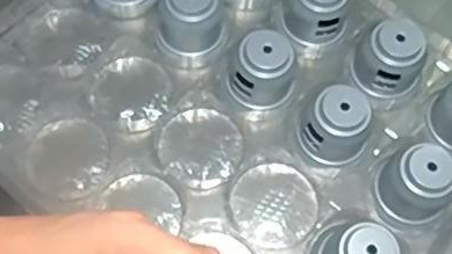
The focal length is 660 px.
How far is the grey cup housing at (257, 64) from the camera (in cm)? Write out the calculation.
Endpoints: (261, 28), (261, 110)
Actual size ≈ 9.2 cm
Size in pixels = 110 - 28 = 82 px
Depth = focal length · actual size / size in pixels = 660 · 9.2 / 82 = 74.0 cm
